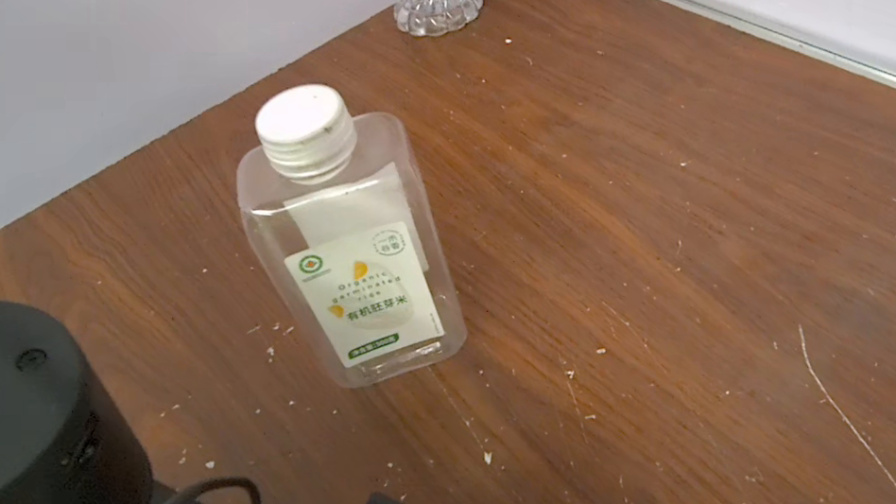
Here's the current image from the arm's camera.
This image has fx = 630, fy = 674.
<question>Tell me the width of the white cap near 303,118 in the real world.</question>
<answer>That'd be about 40 millimetres.</answer>
